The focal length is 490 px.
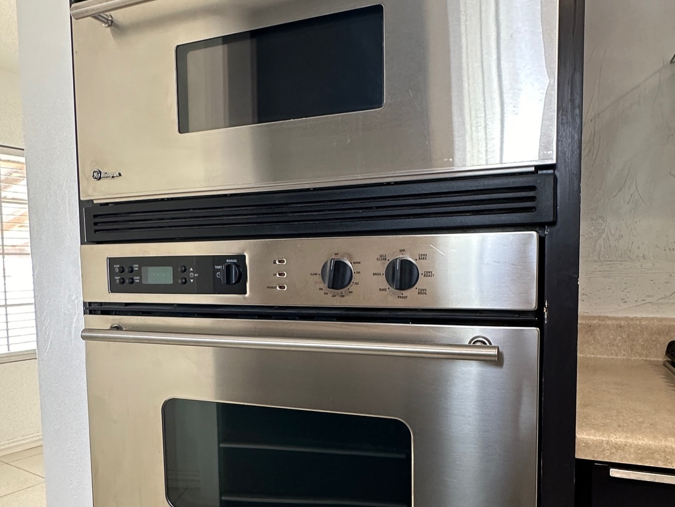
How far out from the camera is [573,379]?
0.57 m

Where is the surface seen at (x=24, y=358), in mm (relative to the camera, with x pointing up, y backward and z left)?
(-693, -3199, 2068)

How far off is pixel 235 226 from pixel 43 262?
44 cm

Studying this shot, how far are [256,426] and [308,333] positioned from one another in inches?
6.6

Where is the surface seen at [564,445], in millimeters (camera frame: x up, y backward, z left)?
(-227, -574, -268)

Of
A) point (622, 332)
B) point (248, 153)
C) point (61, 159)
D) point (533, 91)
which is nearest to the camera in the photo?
point (533, 91)

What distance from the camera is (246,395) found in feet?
2.31

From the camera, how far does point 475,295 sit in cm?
59

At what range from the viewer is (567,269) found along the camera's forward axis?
1.85 ft

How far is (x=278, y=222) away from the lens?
699 millimetres

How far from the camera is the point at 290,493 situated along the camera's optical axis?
693 mm

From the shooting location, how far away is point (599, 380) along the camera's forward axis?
91cm

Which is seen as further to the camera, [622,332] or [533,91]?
[622,332]

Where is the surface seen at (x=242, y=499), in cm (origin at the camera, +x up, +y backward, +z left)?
(-37, -72, 14)

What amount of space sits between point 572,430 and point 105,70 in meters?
0.85

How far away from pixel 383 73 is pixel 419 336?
0.33m

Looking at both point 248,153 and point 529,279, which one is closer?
point 529,279

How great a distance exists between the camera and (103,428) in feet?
2.70

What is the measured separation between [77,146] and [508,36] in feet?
2.29

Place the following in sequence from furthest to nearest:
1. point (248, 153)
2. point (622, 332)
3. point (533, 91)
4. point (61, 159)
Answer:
point (622, 332), point (61, 159), point (248, 153), point (533, 91)

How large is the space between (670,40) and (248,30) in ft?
3.31

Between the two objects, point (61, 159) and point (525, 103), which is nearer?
point (525, 103)

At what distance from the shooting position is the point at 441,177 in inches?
23.8
